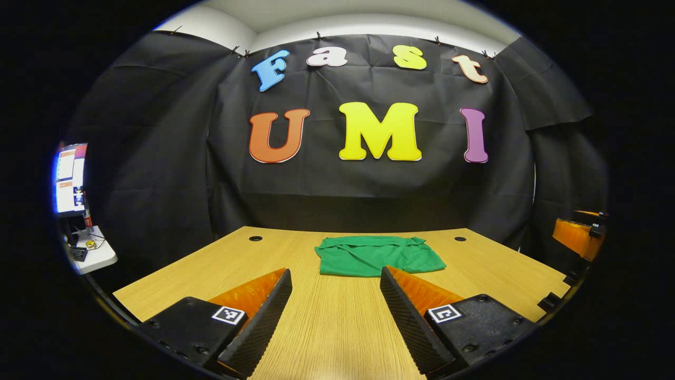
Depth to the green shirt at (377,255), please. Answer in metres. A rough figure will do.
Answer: 0.47 metres.
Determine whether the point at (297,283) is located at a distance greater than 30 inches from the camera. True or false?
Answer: False.
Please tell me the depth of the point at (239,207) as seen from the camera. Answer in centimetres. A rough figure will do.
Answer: 75 centimetres.
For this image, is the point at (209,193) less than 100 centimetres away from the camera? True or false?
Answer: True.
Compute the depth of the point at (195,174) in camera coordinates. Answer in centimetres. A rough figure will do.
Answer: 63 centimetres.
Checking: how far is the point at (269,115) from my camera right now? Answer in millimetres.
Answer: 692 millimetres.
